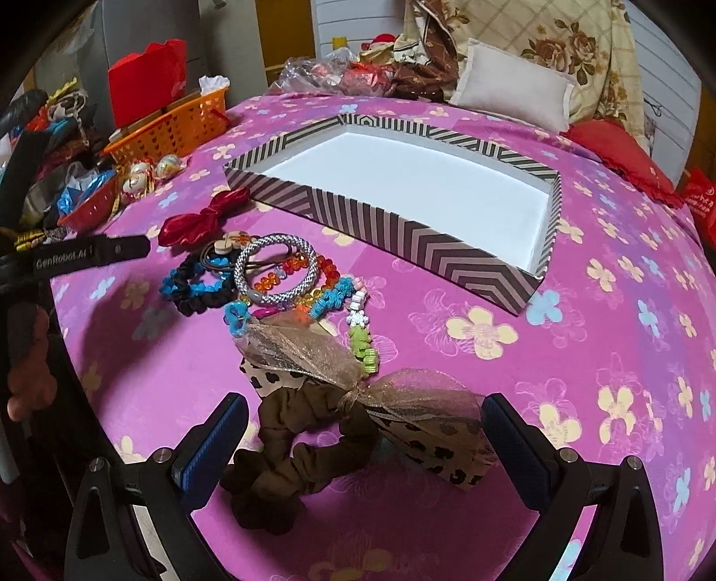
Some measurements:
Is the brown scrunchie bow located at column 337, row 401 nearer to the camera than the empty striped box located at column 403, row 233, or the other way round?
the brown scrunchie bow
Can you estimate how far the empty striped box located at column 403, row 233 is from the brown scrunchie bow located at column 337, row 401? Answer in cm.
11.6 cm
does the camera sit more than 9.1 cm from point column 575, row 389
yes
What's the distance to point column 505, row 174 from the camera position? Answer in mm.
281 mm
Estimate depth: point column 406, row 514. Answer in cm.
10.5 cm
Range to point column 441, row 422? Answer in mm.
105 mm
